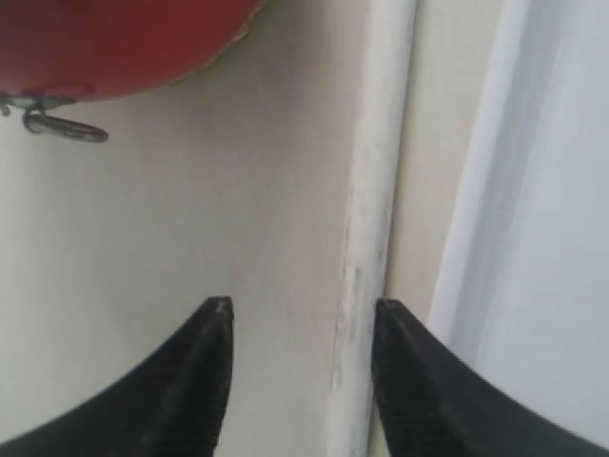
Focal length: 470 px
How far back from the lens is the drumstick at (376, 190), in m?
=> around 0.152 metres
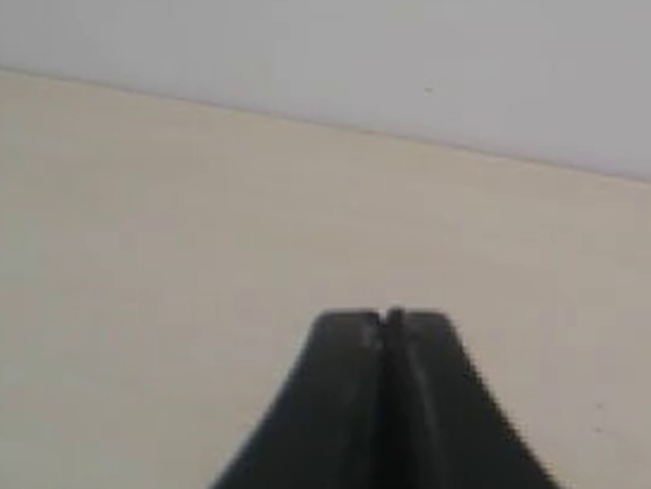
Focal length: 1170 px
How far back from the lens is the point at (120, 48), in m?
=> around 0.729 metres
